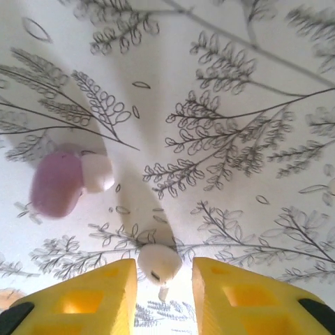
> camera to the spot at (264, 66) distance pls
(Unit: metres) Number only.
0.075
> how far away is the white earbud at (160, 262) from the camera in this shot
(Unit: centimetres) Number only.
10.3
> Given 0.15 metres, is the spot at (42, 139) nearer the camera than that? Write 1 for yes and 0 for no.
1
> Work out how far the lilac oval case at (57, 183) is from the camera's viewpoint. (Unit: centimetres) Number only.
7.6
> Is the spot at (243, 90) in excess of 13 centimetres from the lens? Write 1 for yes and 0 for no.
0
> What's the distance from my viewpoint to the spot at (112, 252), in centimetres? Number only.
10.7
